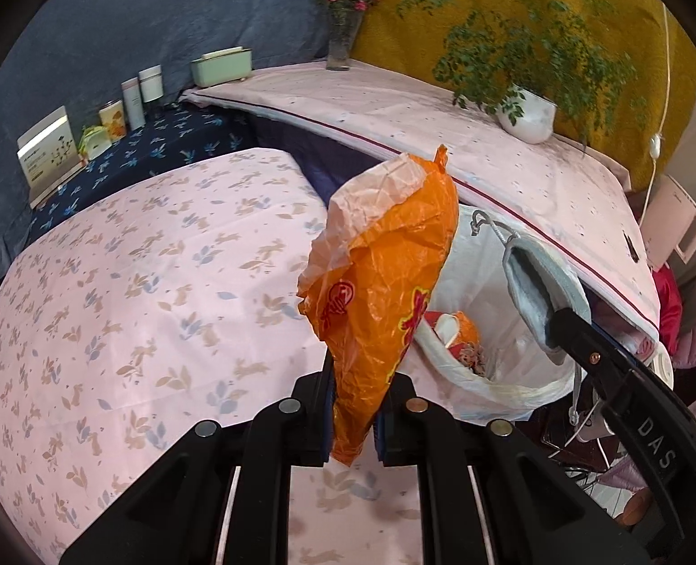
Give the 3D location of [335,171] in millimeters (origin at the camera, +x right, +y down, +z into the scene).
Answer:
(-33, -293, 690)

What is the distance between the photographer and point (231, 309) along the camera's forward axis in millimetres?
231

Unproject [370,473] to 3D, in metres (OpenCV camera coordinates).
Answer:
(0.015, 0.133, 0.159)

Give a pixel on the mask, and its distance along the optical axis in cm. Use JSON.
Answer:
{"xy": [537, 281], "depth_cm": 12.3}

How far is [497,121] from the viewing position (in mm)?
609

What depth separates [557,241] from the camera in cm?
29.5

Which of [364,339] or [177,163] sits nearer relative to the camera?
[364,339]

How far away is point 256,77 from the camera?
0.716 meters

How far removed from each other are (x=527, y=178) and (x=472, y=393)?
0.401m

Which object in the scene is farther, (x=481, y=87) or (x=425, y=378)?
(x=481, y=87)

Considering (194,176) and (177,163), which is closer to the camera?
(194,176)

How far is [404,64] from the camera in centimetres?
84.7

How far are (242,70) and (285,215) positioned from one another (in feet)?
2.515

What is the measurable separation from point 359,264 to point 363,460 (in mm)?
160

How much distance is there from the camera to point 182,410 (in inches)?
6.72

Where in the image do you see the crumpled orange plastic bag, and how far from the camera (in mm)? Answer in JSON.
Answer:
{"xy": [388, 277], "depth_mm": 73}

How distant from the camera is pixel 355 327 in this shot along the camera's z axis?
0.246ft

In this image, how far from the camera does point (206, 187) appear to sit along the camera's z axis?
0.344m

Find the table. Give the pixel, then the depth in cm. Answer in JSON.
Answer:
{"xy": [140, 304], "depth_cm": 22.2}

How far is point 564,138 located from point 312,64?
3.339 ft
